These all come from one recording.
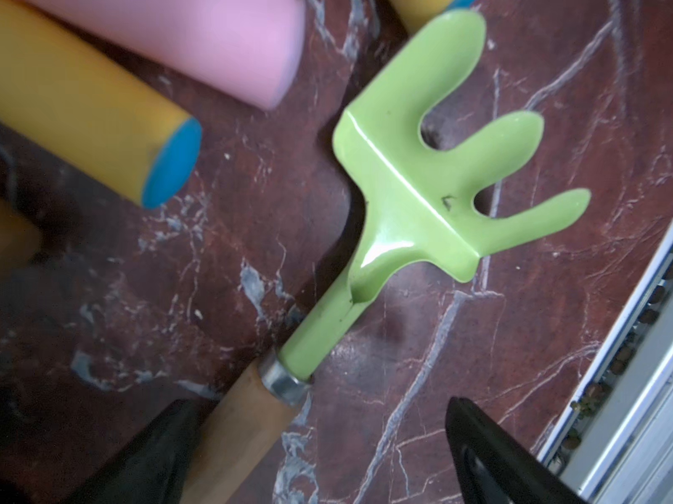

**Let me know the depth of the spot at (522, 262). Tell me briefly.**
4.8 in from the camera.

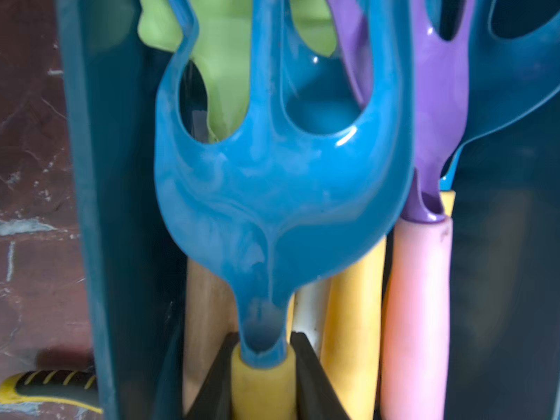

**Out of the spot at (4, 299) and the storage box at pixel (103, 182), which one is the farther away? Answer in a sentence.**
The spot at (4, 299) is further.

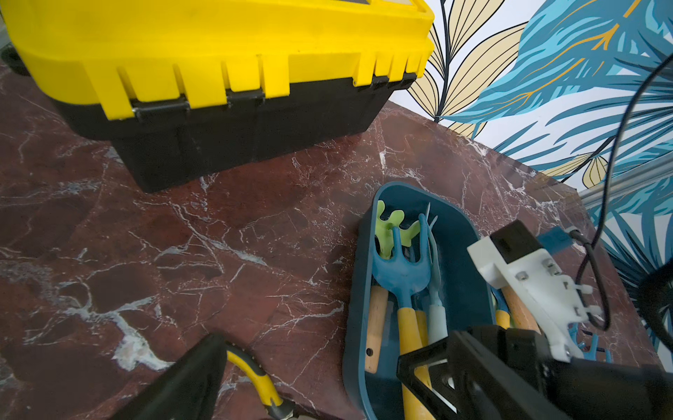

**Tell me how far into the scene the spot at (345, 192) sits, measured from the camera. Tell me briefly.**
Somewhere near 13.6 in.

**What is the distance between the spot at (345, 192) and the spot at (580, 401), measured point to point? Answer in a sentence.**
That's roughly 10.9 in.

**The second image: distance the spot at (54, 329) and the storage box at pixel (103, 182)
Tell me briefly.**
Looks like 5.0 in.

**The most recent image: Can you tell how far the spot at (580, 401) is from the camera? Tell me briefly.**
Around 4.6 in.

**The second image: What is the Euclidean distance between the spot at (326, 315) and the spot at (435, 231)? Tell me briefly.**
Estimated: 2.0 in.

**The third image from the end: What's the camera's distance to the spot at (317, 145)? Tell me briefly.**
Around 3.6 in.

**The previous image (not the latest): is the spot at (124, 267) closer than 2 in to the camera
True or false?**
False

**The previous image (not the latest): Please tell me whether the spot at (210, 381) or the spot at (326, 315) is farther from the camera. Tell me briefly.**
Farther: the spot at (326, 315)

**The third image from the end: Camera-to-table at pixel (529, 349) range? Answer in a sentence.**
I'd estimate 5.4 in.

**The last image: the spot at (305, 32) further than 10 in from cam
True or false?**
False

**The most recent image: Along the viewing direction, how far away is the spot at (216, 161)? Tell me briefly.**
10.3 in, roughly.

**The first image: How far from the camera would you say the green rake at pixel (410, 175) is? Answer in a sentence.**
That's 3.5 in.

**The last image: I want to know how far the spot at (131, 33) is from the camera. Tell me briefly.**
Estimated at 4.9 in.

